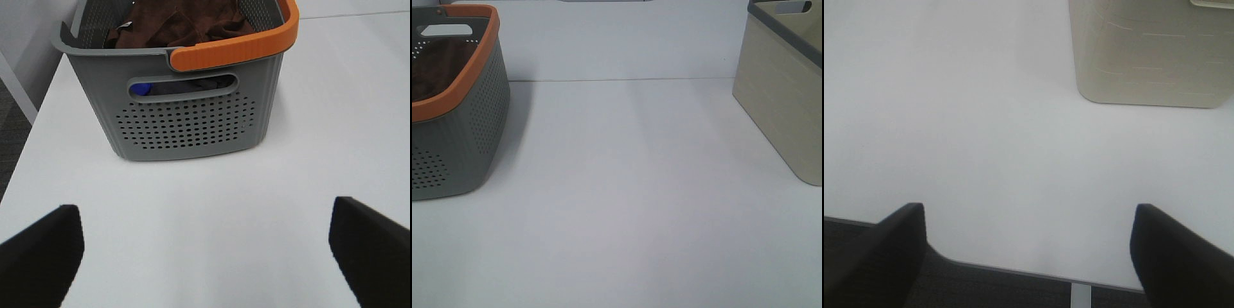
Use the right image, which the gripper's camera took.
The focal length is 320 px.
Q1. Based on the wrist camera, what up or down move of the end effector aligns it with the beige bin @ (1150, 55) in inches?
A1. 1.4 inches up.

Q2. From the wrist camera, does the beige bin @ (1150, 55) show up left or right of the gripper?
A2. Right.

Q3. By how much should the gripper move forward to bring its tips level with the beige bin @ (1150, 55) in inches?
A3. 10.5 inches.

